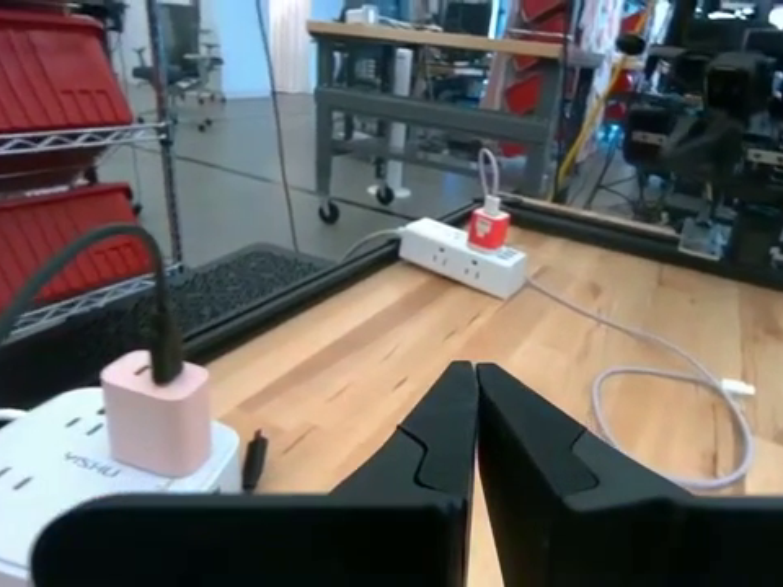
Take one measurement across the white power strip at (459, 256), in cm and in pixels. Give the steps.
True span ≈ 14.5 cm
Endpoints: (400, 235), (526, 280)
Apparent span = √((526 − 400)² + (280 − 235)²) = 134 px
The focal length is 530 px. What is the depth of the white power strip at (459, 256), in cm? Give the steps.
Distance from the camera = focal length × true span / apparent span = 530 × 14.5 / 134 = 57.4 cm
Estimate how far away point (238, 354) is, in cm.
40.5
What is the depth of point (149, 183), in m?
2.878
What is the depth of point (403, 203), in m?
3.140
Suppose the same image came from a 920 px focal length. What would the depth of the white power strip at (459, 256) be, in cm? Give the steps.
Distance from the camera = focal length × true span / apparent span = 920 × 14.5 / 134 = 99.6 cm
